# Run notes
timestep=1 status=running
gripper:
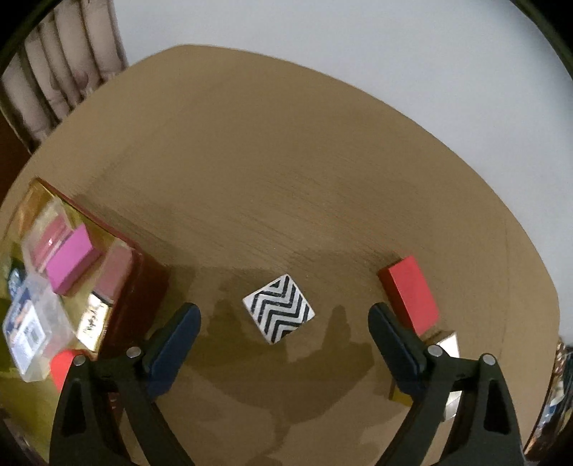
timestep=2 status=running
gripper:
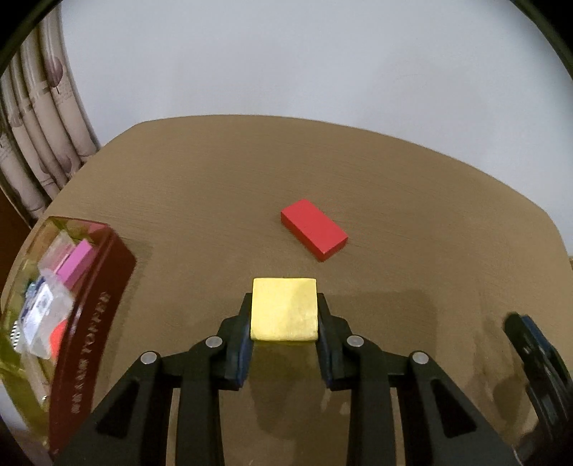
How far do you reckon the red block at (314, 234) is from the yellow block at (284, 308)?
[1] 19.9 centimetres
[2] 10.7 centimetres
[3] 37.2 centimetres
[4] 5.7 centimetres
2

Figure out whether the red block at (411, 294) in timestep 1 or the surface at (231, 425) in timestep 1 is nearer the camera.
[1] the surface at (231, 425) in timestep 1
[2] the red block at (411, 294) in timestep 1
1

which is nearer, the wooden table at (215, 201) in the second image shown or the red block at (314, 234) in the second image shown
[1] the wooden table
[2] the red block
2

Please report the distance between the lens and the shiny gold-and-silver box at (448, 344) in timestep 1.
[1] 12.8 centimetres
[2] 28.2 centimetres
1

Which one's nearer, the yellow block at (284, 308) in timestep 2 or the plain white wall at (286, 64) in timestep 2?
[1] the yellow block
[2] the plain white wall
1

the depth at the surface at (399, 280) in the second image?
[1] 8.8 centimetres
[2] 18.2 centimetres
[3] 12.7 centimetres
2

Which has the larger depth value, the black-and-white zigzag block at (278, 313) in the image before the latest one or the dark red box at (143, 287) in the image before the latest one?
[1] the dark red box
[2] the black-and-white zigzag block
2

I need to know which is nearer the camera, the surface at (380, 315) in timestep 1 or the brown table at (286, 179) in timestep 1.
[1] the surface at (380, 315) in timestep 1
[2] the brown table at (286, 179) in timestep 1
1

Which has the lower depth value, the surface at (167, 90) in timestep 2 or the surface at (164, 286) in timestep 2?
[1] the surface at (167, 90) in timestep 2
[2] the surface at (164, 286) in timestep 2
2

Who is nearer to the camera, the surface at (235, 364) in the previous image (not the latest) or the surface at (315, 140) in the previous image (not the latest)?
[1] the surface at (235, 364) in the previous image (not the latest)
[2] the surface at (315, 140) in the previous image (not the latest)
1

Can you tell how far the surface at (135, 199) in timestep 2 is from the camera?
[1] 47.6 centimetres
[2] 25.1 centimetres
2

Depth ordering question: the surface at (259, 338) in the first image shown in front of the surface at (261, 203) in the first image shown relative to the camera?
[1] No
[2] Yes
2

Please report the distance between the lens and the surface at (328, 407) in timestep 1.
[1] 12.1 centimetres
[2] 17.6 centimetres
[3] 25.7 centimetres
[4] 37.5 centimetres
1

